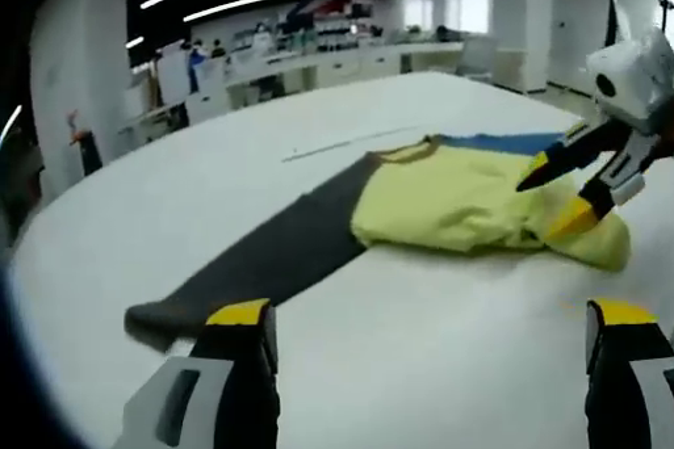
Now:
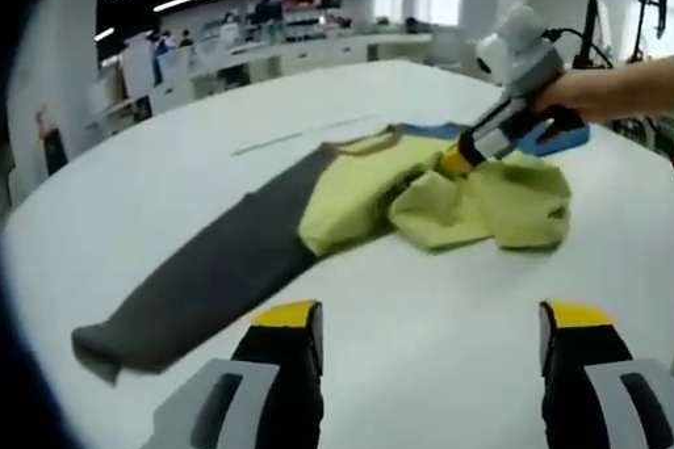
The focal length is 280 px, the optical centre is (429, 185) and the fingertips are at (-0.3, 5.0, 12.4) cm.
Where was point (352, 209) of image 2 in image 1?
[401, 211]
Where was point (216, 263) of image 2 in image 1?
[277, 253]
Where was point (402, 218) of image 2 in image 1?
[443, 219]
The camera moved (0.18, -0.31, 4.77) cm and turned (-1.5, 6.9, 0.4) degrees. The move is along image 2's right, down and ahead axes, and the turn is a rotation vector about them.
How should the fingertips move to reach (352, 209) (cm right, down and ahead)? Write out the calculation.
Match in image 1: (401, 211)
Lens distortion: too large to triangulate
Depth by eye ≈ 24.0 cm
Right of the camera ≈ -6.8 cm
Down from the camera ≈ 2.1 cm
From the fingertips = (right, down, depth) − fingertips = (-6.8, 2.1, 24.0) − (-0.3, 5.0, 12.4) = (-6.5, -2.9, 11.6) cm
If I closed now, would that point be between the fingertips? no
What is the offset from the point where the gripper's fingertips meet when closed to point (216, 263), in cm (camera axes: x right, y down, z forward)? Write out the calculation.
Match in image 1: (277, 253)
Lens distortion: too large to triangulate
Depth by eye ≈ 19.3 cm
Right of the camera ≈ -19.5 cm
Down from the camera ≈ 7.1 cm
From the fingertips = (right, down, depth) − fingertips = (-19.5, 7.1, 19.3) − (-0.3, 5.0, 12.4) = (-19.2, 2.1, 6.9) cm
If I closed now, would that point be between the fingertips? no
